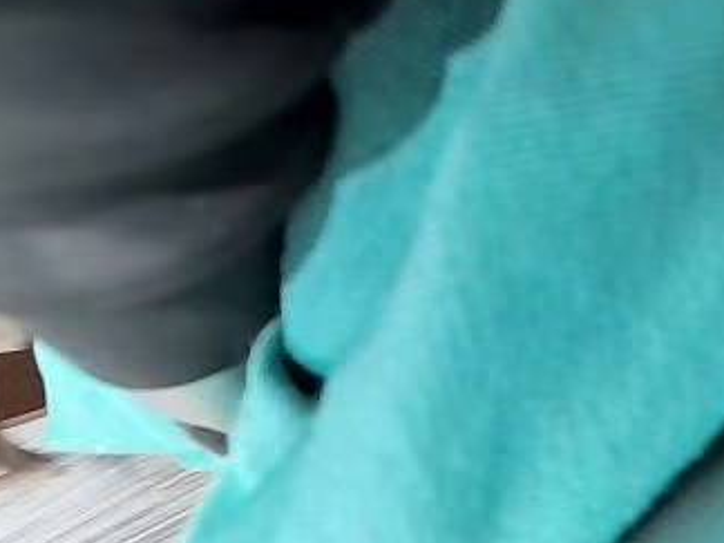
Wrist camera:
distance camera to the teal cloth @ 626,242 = 0.06 m.
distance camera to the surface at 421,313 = 0.06 m.
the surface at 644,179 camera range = 0.06 m.
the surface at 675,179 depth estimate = 0.06 m.
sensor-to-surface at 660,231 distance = 0.06 m.
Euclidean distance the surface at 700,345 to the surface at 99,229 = 0.06 m.
